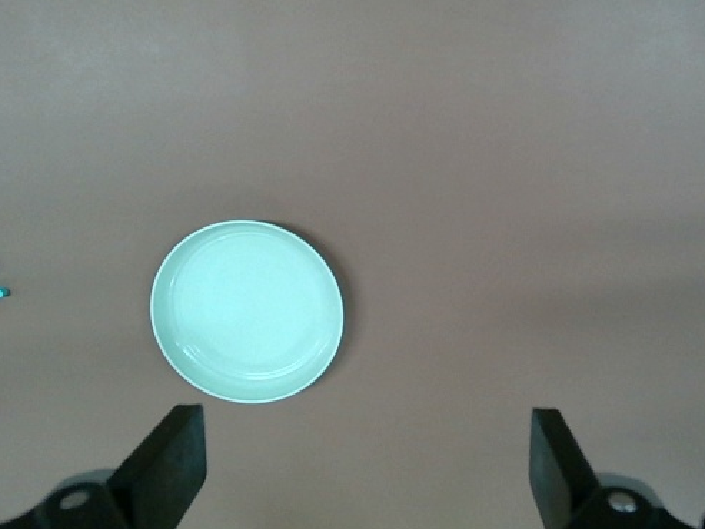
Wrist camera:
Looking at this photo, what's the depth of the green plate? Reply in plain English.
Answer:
The green plate sits 23.1 inches from the camera.
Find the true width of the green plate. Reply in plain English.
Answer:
The real-world width of the green plate is close to 7.8 inches.
